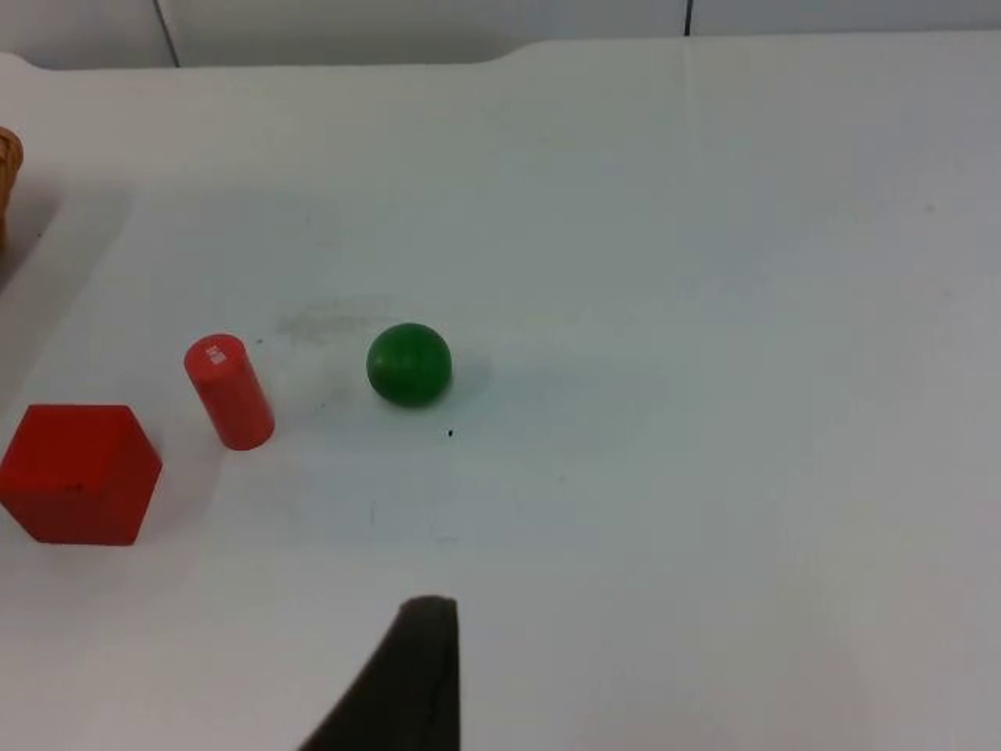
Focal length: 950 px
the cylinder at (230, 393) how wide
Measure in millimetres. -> 28 mm.
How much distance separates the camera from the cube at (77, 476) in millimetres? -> 427 mm.
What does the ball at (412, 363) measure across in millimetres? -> 43 mm.
